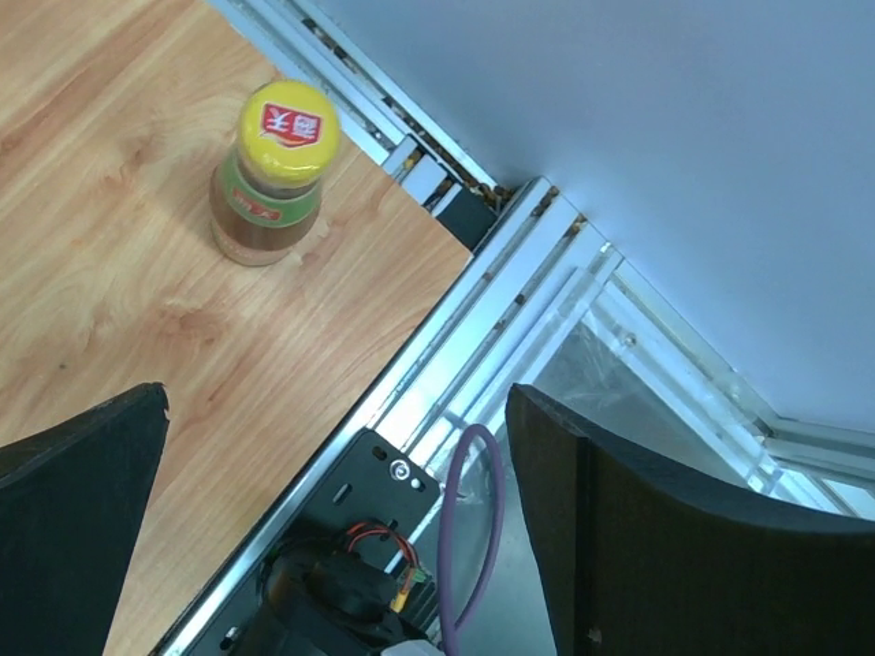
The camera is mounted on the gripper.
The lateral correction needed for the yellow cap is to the left.
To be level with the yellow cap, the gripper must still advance nine centimetres.
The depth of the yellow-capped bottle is nineteen centimetres.
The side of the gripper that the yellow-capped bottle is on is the left.
